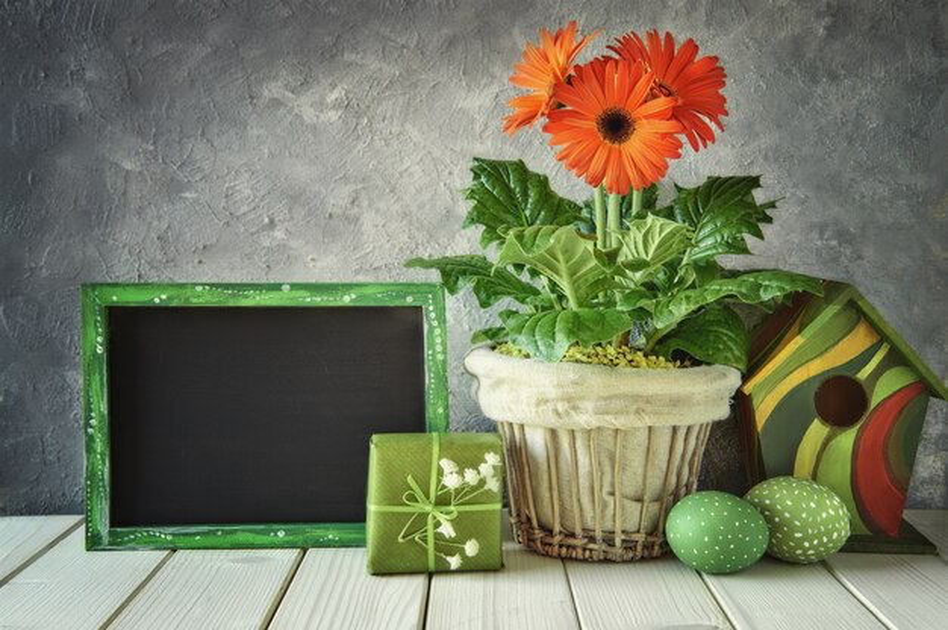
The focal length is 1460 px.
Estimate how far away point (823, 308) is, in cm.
92.1
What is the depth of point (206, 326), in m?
0.908
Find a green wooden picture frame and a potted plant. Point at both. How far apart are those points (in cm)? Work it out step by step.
Green wooden picture frame: at (233, 299), depth ≈ 90.5 cm
Potted plant: at (608, 296), depth ≈ 88.4 cm
Offset across the image ≈ 23.0 cm
Depth offset = 90.5 - 88.4 = 2.1 cm
Total distance = √(offset across the image² + depth offset²) = √(23.0² + 2.1²) = 23.1 cm
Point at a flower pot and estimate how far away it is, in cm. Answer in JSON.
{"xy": [598, 447], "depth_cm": 85.9}
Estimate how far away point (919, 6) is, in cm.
98.1
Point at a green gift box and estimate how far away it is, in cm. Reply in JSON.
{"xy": [433, 503], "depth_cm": 85.1}
